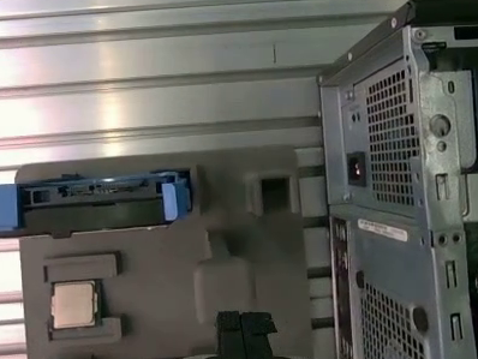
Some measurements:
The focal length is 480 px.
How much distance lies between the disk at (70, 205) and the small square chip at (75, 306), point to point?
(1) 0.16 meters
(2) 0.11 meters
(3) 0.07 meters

1

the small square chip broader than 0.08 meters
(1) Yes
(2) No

2

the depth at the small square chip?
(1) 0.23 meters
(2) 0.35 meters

2

